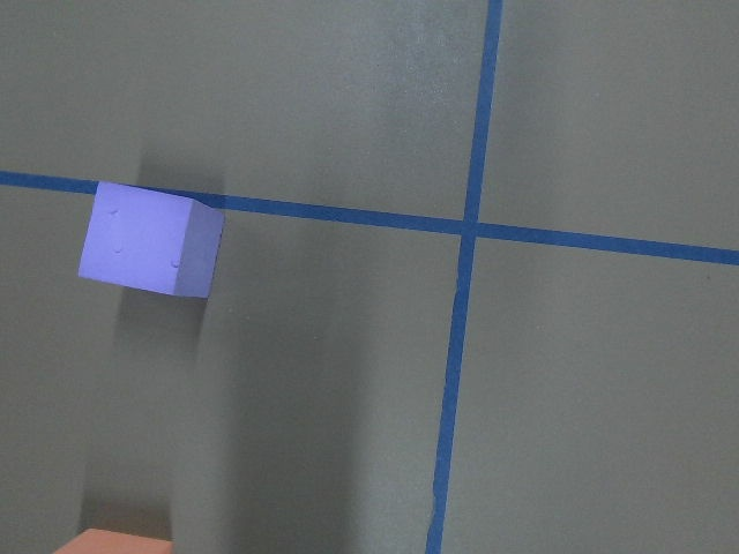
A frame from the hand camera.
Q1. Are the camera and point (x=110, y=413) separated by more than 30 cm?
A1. Yep.

